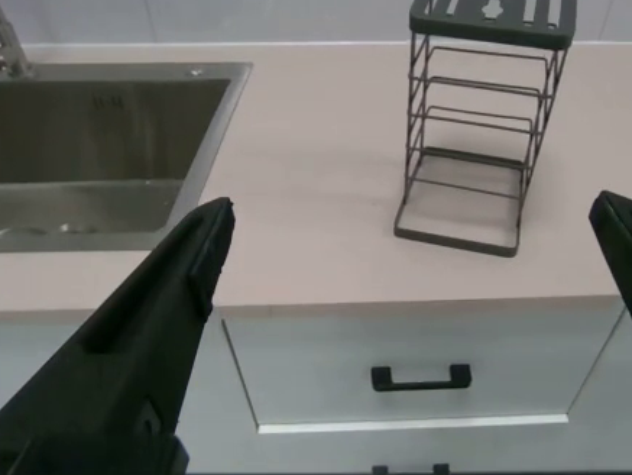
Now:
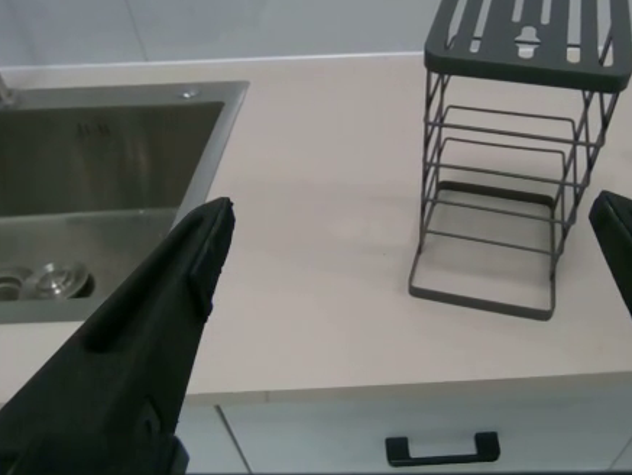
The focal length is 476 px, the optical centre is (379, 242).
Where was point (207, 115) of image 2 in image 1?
[214, 90]
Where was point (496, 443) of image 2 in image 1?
[468, 373]
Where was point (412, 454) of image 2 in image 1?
[394, 380]
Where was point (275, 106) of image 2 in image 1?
[276, 84]
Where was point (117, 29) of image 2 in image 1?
[130, 12]
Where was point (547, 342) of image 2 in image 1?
[513, 273]
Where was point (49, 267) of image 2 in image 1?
[64, 227]
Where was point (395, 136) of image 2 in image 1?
[385, 111]
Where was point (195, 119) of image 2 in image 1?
[202, 94]
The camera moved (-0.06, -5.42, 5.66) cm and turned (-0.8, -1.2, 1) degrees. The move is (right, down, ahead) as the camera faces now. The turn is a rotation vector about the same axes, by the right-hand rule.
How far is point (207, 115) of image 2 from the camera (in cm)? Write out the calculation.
Same point in image 1: (214, 90)
Lens distortion: small
Without the rotation = (214, 90) rotated by (0.8, 1.2, -1) degrees = (222, 87)
Parallax in y = 87 - 115 = -28 px
Pixels from centre = 87 - 242 = -155 px
Depth = (focal length * move down - pixels from centre * move ahead) / parallax = (476 * (-5.42) - (-155) * 5.66) / (-28) = (-2579.92 - (-877.3)) / (-28) = -1702.62 / (-28) = 60.8 cm
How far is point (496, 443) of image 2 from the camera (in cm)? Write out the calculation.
Same point in image 1: (468, 373)
Lens distortion: small
Without the rotation = (468, 373) rotated by (0.8, 1.2, -1) degrees = (480, 365)
Parallax in y = 365 - 443 = -78 px
Pixels from centre = 365 - 242 = 123 px
Depth = (focal length * move down - pixels from centre * move ahead) / parallax = (476 * (-5.42) - 123 * 5.66) / (-78) = (-2579.92 - 696.18) / (-78) = -3276.1 / (-78) = 42.0 cm
